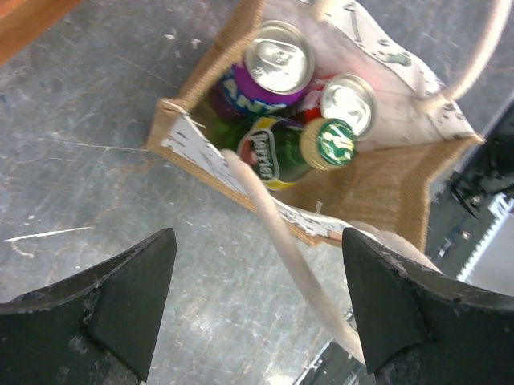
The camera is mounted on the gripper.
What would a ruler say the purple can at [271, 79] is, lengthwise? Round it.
9 cm.
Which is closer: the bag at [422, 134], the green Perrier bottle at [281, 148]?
The green Perrier bottle.
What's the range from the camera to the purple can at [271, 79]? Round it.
23 cm.
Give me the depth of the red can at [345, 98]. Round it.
25 cm.
